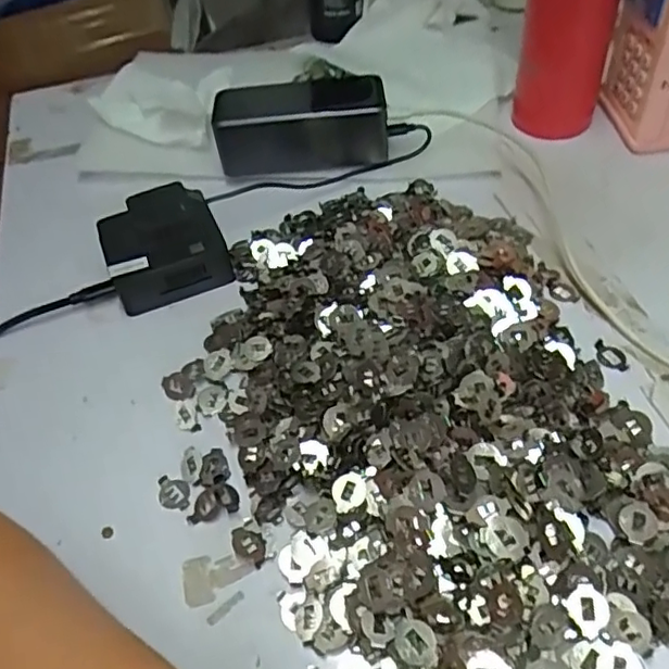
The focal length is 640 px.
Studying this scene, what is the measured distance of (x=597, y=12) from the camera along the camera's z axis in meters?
0.464

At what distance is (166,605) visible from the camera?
0.303 meters

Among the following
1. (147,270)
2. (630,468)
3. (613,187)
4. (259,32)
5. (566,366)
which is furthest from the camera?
(259,32)

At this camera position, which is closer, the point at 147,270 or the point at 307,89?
the point at 147,270

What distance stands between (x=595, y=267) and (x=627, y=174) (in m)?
0.114

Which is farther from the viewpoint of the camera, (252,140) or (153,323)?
(252,140)

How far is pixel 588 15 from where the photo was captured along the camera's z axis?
46.5cm

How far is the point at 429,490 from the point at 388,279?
5.65 inches

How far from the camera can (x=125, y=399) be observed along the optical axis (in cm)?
38.2

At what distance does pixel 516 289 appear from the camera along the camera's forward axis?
0.405 m

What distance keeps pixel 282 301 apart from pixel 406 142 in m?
0.188

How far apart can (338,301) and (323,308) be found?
0.010 m

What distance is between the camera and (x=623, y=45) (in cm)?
49.7

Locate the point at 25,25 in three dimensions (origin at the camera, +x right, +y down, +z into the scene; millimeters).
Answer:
(-299, -299, 620)

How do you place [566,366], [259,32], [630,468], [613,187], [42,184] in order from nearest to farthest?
1. [630,468]
2. [566,366]
3. [613,187]
4. [42,184]
5. [259,32]

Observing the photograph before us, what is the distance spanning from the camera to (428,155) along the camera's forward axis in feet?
1.673

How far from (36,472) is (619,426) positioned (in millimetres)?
322

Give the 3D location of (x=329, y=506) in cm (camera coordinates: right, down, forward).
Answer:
(-0.2, 8.7, 32.3)

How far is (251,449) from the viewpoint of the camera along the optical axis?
0.348m

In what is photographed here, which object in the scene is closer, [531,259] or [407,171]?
[531,259]

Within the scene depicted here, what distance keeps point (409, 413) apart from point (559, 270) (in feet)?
0.546

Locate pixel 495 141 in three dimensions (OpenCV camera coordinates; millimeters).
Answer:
(129, -154, 512)

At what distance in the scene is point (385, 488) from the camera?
32.1 centimetres
